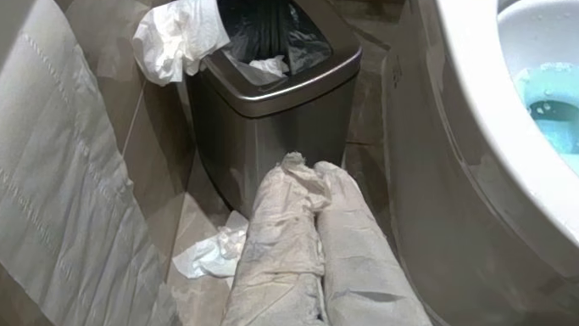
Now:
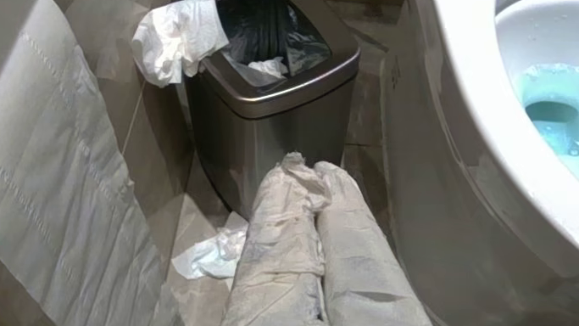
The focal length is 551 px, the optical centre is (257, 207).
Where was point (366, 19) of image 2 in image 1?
[368, 17]
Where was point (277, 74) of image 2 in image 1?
[278, 72]
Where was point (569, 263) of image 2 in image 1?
[571, 263]
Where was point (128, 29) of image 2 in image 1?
[129, 27]
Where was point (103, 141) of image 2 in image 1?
[103, 141]
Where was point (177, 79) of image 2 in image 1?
[178, 78]
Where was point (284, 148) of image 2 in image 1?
[285, 146]
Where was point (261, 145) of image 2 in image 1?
[262, 144]
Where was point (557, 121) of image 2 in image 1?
[559, 120]
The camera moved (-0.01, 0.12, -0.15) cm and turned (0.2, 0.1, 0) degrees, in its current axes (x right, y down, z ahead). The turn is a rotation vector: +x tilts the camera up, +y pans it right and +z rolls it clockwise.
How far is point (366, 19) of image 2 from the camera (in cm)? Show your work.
Same point in image 1: (368, 17)
Lens distortion: small
Without the rotation = (368, 17) rotated by (-0.2, -0.1, 0) degrees = (367, 19)
Disparity in x = 367 − 366 = 1 px, too small to triangulate
Estimated depth ≈ 113.9 cm
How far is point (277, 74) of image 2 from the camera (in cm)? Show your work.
Same point in image 1: (278, 72)
Lens distortion: small
Without the rotation = (278, 72) rotated by (-0.2, -0.1, 0) degrees = (277, 74)
Disparity in x = 277 − 277 = 0 px, too small to triangulate
Estimated depth ≈ 77.5 cm
